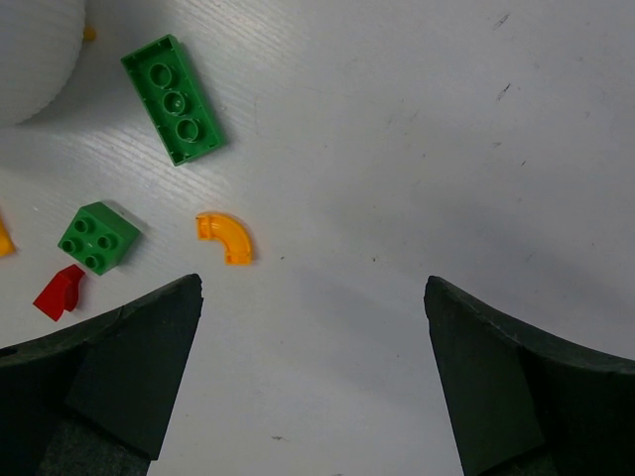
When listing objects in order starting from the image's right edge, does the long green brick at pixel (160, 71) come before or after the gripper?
after
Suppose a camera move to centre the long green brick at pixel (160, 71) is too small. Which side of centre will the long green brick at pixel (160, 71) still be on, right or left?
left
